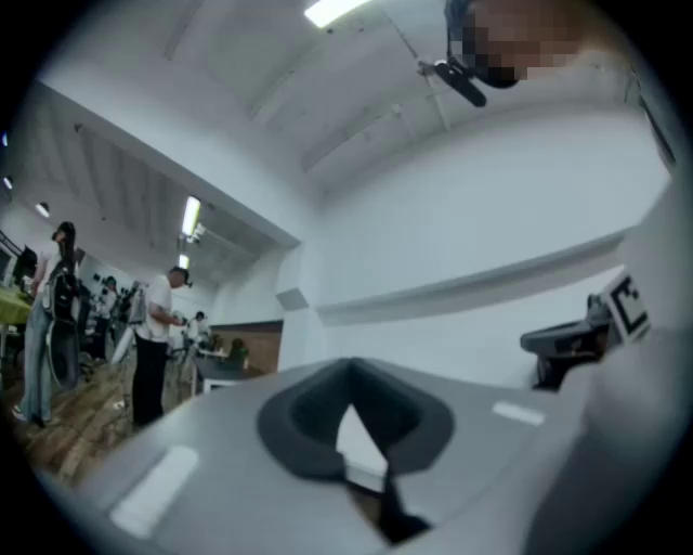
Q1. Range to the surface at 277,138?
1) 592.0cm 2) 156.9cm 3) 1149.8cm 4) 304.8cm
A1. 2

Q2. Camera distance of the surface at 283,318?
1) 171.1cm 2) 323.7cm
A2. 1

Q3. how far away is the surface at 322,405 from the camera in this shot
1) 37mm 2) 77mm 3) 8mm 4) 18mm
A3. 2

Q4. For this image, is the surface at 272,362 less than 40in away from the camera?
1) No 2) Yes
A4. 1

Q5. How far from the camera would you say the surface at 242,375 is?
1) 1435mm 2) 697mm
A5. 1

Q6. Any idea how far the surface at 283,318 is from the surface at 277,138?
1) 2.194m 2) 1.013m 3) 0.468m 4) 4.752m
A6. 1

